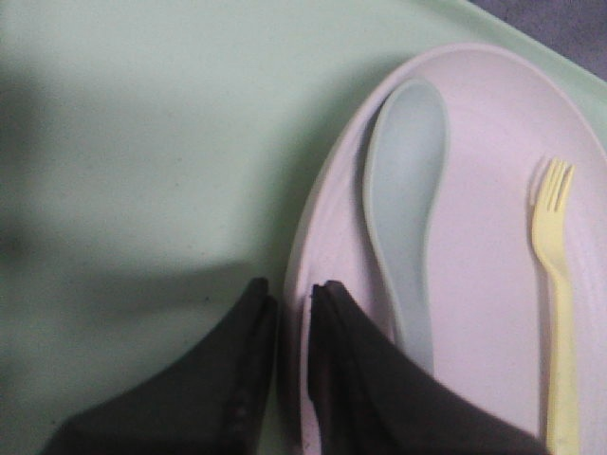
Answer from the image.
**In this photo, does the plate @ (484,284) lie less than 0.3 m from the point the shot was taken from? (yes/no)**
yes

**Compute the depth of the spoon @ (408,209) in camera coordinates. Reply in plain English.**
Estimated at 0.165 m.

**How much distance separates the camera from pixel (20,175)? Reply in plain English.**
Looks like 0.104 m.

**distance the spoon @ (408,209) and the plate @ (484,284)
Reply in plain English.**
~0.061 m

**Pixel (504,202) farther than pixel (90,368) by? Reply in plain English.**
I'd say 0.107 m.

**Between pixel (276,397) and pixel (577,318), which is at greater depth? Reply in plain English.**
Probably pixel (577,318).

